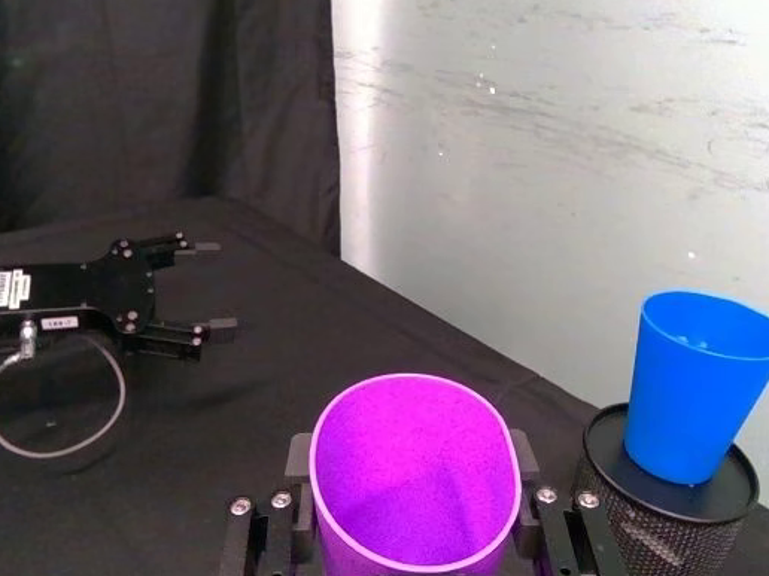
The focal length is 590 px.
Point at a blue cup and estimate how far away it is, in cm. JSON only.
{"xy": [719, 338], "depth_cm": 29.6}
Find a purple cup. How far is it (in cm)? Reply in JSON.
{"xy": [415, 468], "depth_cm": 17.0}
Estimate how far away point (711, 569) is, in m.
0.285
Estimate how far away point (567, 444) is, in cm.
44.5
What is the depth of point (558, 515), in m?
0.135
